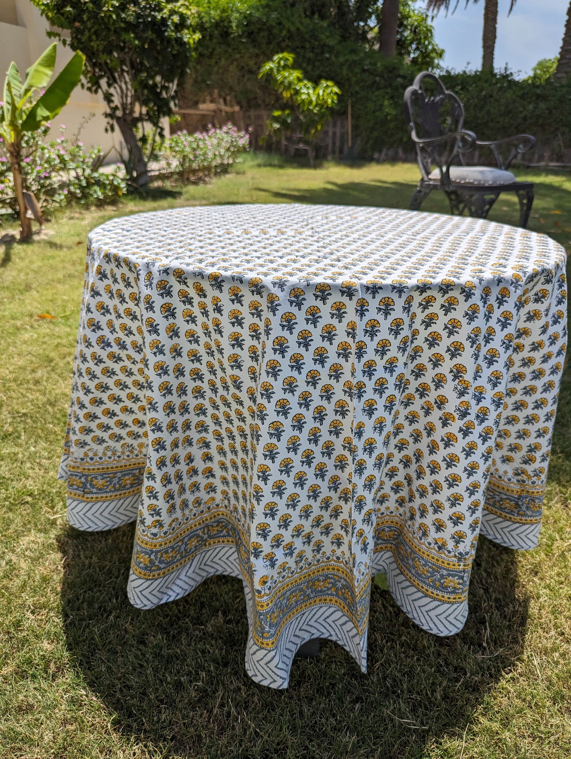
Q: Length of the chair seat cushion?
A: 43 cm, roughly.
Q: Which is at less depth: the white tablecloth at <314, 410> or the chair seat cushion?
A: That's the white tablecloth.
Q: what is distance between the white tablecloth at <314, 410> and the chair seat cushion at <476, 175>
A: About 243 cm apart.
